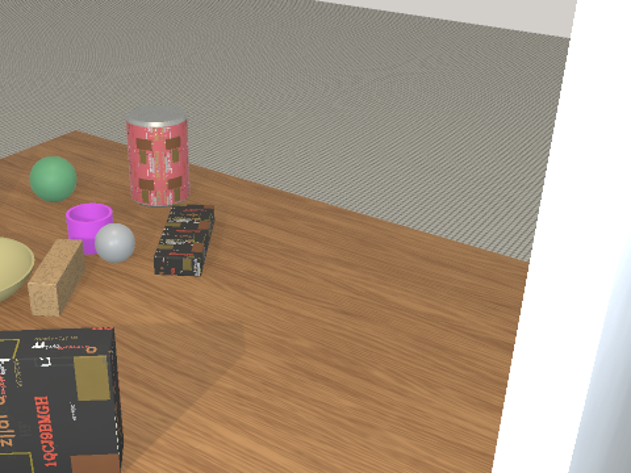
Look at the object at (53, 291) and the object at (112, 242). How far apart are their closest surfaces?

1.5 cm

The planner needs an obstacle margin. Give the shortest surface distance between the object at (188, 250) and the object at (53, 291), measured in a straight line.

7.5 cm

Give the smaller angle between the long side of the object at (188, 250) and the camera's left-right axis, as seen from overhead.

90 deg

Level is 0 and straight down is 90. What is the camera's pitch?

27 deg

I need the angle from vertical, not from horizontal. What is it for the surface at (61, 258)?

89 deg

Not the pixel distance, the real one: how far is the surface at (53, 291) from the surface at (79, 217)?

16.7 cm

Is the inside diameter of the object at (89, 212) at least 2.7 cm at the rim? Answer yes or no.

Yes

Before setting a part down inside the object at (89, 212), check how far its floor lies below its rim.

3.6 cm

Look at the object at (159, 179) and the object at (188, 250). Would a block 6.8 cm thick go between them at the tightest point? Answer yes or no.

No

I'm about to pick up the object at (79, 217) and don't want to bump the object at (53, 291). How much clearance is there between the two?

3.4 cm

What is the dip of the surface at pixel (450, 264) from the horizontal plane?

0 deg

